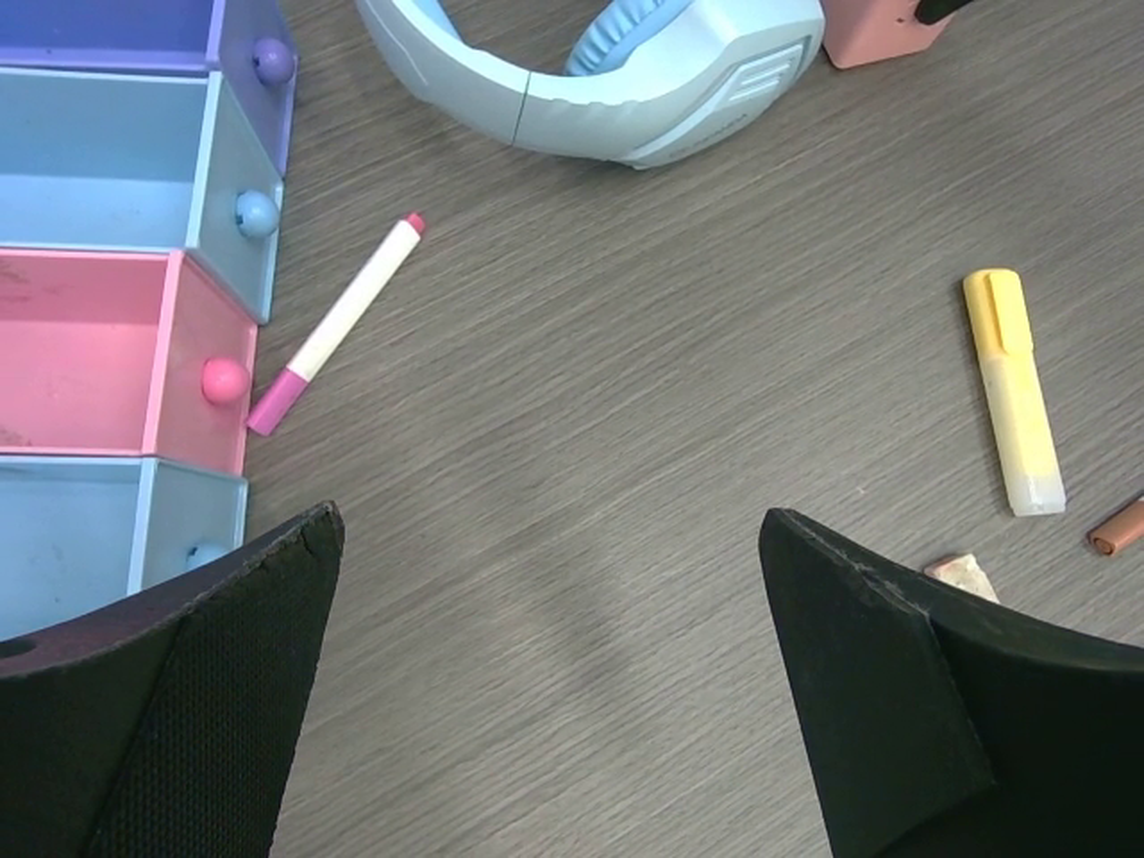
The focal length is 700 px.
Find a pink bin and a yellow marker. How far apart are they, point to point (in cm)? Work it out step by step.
Pink bin: at (126, 349), depth ≈ 30.9 cm
Yellow marker: at (998, 317), depth ≈ 32.3 cm
Gap in the image plane ≈ 39.6 cm
Depth gap = 32.3 - 30.9 = 1.4 cm
Total distance = sqrt(gap in the image plane^2 + depth gap^2) = sqrt(39.6^2 + 1.4^2) = 39.6 cm
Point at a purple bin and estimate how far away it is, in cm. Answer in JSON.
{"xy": [240, 40], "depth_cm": 28.6}
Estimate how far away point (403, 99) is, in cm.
35.0
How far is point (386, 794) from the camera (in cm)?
28.0
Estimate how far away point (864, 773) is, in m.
0.102
